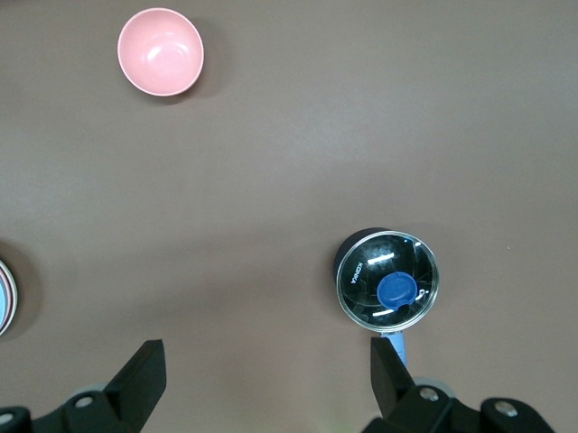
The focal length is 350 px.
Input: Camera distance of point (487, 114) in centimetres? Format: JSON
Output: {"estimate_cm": 63.0}
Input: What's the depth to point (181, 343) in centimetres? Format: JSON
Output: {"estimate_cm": 66.7}
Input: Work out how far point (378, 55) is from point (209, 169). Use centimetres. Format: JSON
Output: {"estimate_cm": 36.5}
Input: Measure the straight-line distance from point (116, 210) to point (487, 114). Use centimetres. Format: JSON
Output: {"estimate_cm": 69.9}
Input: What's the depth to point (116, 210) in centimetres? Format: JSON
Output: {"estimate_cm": 64.0}
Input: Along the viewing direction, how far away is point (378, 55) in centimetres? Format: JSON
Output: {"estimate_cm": 61.6}
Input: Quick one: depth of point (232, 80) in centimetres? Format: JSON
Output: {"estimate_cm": 61.9}
